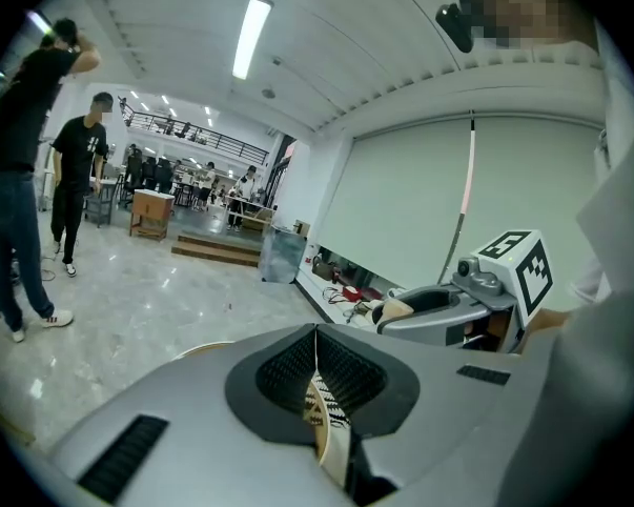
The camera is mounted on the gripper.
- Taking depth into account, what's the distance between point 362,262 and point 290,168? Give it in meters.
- 3.080 meters
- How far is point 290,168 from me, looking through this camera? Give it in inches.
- 141.9 inches
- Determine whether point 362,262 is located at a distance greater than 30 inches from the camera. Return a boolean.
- True
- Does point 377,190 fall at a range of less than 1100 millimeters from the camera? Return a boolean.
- False
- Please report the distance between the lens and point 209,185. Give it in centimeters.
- 405.8 centimeters
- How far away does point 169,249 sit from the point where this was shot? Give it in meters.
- 1.891 meters
